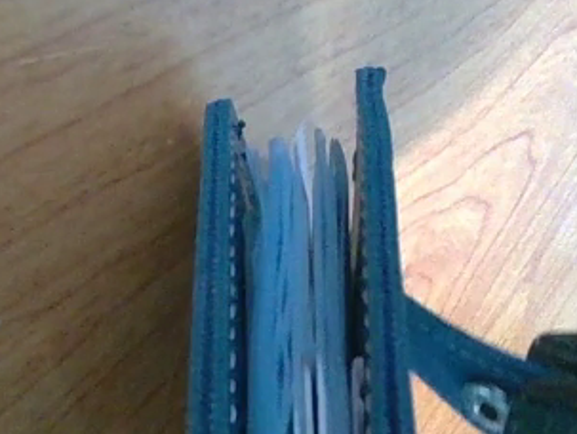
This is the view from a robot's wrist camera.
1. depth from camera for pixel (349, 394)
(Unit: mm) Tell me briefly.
Depth: 76 mm.
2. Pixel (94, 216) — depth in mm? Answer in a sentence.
It's roughly 92 mm from the lens.
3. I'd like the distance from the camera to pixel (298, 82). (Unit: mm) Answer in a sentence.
I'd say 118 mm.
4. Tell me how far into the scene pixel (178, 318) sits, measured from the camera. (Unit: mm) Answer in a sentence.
I'd say 108 mm.
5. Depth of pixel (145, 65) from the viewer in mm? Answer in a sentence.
Its depth is about 93 mm.
